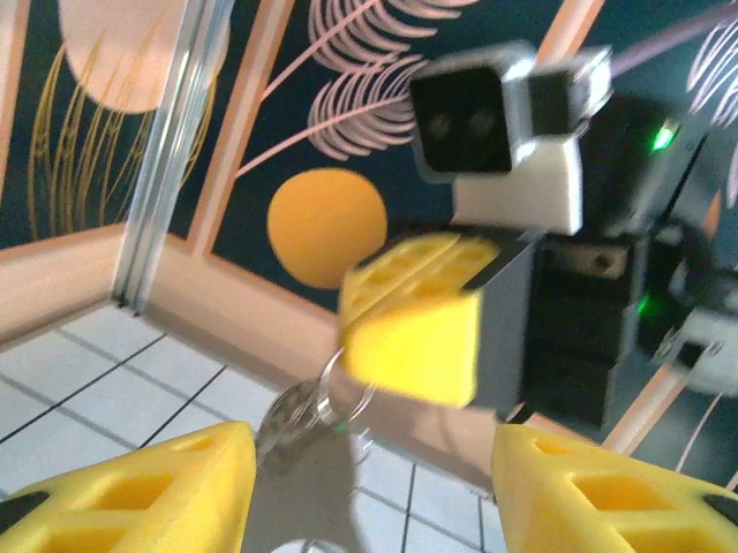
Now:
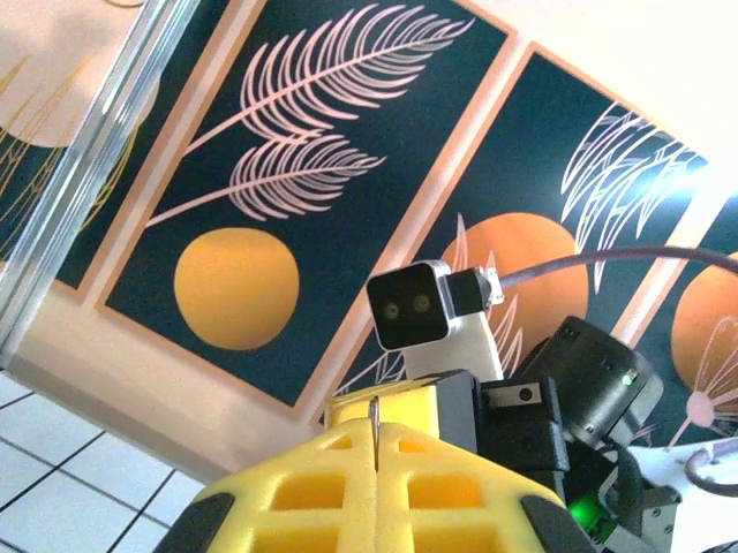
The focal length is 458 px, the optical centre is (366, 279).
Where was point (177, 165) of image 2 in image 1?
[256, 112]
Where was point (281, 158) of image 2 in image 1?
[358, 90]
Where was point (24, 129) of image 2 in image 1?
[117, 100]
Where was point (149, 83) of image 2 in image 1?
[219, 30]
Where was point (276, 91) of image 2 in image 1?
[345, 16]
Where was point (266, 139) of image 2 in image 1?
[340, 73]
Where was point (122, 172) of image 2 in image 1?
[208, 126]
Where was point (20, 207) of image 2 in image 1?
[127, 173]
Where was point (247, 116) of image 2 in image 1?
[318, 50]
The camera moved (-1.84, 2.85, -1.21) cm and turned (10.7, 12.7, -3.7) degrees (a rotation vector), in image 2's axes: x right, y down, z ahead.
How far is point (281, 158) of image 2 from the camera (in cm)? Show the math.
Match in image 1: (358, 90)
Lens distortion: small
Without the rotation = (358, 90) rotated by (-10.7, -12.7, 3.7) degrees = (267, 177)
Shift in y = 177 - 158 = 19 px
Pixels from centre = 177 - 279 = -102 px
Depth = (focal length · move down - pixels from centre · move ahead) / shift = (458 · 2.85 - (-102) · (-1.21)) / 19 = (1305.3 - 123.42) / 19 = 1181.88 / 19 = 62.2 cm
